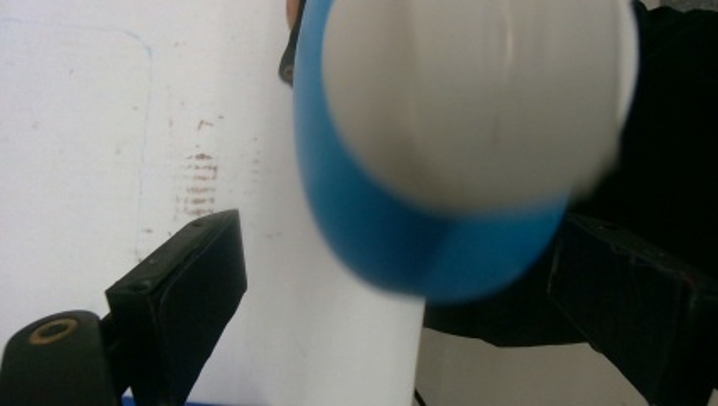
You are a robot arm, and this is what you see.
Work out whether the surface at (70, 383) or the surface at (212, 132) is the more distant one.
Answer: The surface at (212, 132)
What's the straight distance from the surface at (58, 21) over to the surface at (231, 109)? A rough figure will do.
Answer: 8 in
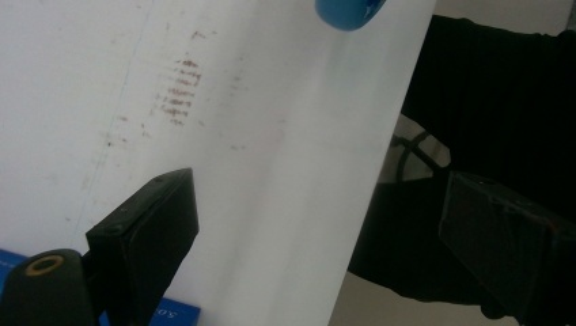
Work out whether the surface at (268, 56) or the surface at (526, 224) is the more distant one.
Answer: The surface at (268, 56)
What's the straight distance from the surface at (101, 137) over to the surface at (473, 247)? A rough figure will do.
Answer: 14 in
